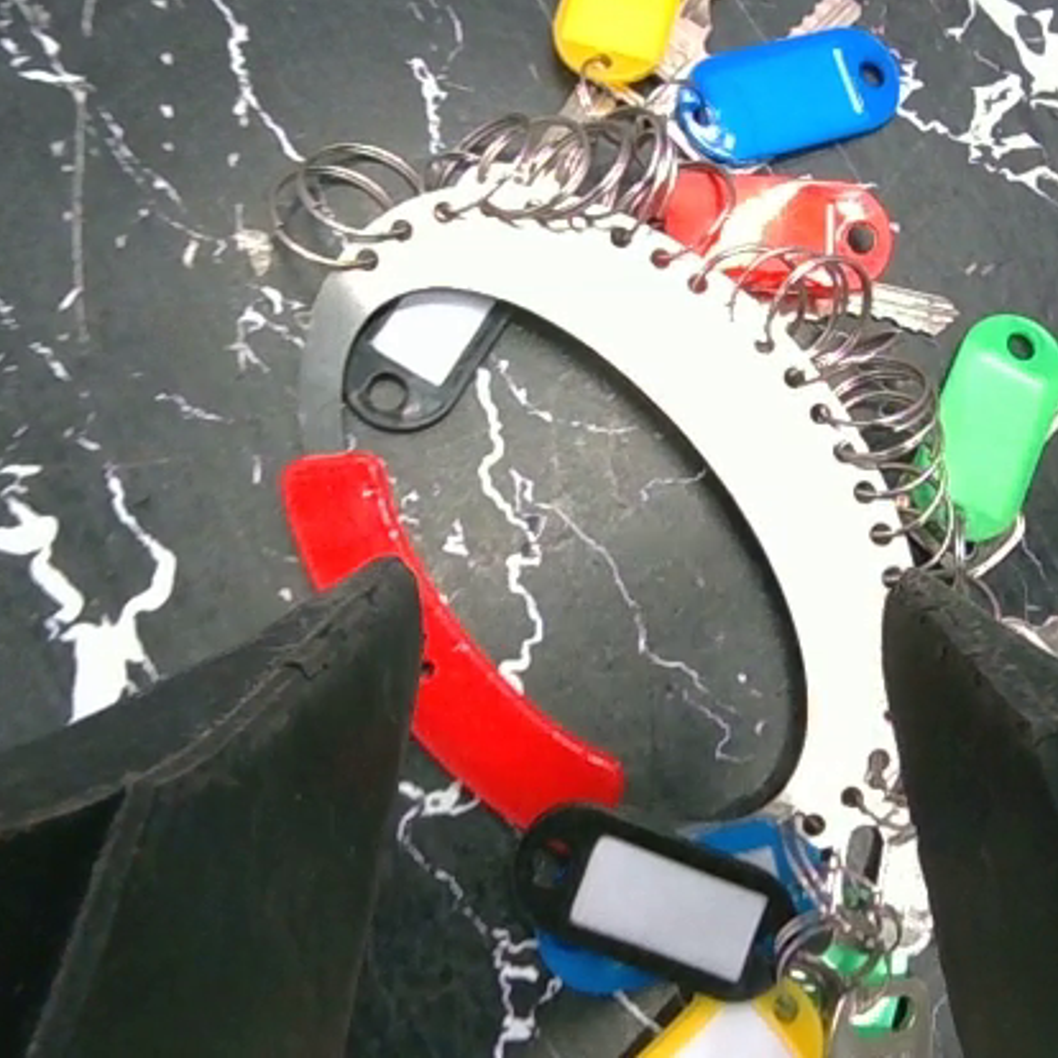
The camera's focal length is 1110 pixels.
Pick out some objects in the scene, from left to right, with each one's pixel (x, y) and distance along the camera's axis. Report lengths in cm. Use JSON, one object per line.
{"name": "black key tag", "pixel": [412, 361], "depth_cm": 19.6}
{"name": "red key tag", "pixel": [522, 765], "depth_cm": 18.3}
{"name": "black key tag", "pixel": [591, 877], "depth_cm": 17.7}
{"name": "white curved key holder", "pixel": [619, 287], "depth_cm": 19.7}
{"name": "red key tag", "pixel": [709, 210], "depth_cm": 20.9}
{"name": "blue key tag", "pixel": [760, 842], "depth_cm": 18.7}
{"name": "blue key tag", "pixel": [767, 103], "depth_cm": 21.5}
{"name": "silver key", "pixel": [921, 313], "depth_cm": 21.8}

